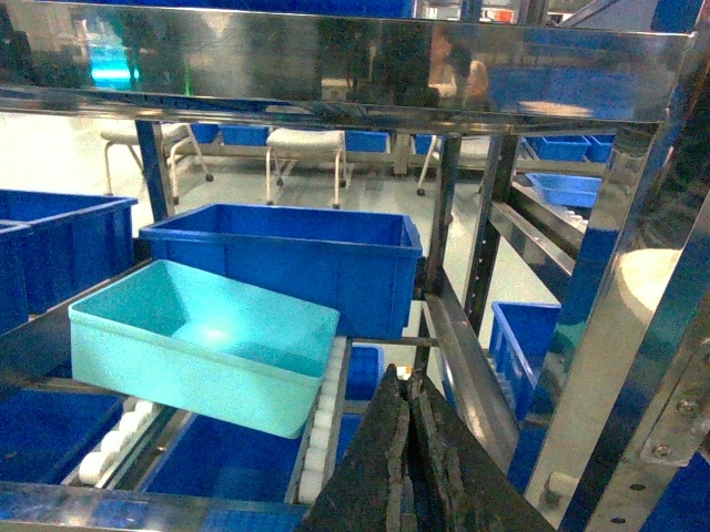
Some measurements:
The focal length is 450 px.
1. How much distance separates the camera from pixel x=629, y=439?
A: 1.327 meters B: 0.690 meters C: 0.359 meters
C
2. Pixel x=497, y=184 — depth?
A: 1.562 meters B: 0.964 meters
B
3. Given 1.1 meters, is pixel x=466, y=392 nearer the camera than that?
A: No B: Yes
B
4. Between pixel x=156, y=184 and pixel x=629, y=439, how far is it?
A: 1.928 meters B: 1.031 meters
B
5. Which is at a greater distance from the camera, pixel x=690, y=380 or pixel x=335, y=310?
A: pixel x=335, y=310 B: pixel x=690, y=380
A
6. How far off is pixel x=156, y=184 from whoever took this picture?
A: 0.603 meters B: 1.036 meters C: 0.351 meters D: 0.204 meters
B
